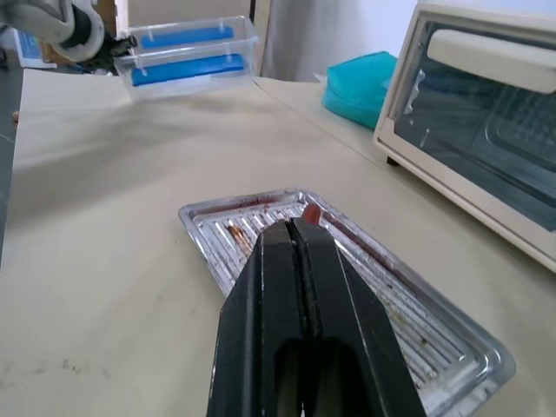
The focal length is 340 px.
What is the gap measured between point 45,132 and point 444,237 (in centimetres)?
47.4

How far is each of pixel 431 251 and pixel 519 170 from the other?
0.421ft

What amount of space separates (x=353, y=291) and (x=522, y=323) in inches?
9.91

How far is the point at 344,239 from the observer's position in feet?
0.985

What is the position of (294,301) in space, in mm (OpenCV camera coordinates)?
(4, 17, 62)

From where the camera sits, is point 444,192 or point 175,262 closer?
point 175,262

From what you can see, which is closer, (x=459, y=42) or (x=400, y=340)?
(x=400, y=340)

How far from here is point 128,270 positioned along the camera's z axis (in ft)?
0.812

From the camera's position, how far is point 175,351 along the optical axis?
0.653 feet

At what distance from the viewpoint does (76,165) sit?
0.365 m

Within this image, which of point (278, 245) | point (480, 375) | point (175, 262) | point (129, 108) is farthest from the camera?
point (129, 108)

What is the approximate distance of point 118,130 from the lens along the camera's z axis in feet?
1.482

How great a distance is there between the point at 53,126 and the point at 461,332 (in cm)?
49.7

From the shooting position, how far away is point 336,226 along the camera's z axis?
1.037 ft

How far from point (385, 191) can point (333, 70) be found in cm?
32.8

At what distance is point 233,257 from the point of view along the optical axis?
10.50 inches

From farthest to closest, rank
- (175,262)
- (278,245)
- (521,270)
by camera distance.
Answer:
(521,270), (175,262), (278,245)

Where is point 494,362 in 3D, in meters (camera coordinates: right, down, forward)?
(0.137, 0.097, 0.210)

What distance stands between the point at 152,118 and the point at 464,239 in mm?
433

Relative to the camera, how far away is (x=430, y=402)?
0.609 feet

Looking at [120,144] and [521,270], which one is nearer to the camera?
[521,270]

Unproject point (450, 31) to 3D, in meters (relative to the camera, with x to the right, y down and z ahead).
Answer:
(0.171, -0.169, 0.330)

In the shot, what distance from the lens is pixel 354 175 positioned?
1.408ft
